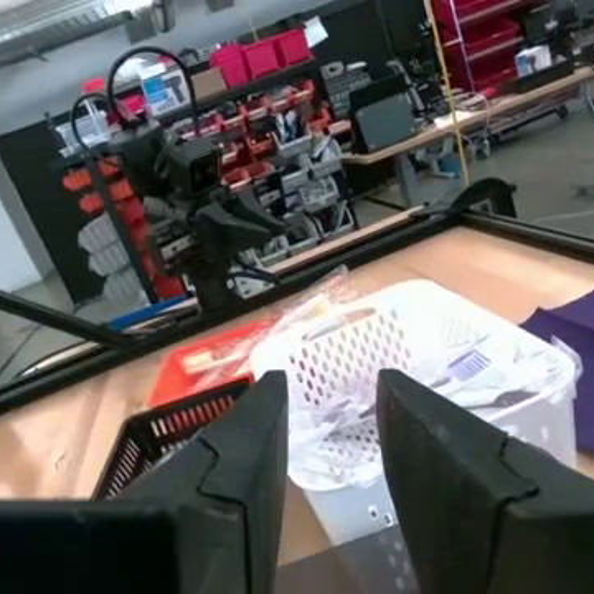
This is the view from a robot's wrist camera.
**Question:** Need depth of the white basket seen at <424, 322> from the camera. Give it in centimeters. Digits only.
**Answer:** 41.4

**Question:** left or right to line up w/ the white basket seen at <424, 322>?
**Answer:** right

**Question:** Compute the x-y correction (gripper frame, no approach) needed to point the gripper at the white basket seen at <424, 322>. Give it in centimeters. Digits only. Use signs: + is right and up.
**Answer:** 10.3, -10.7

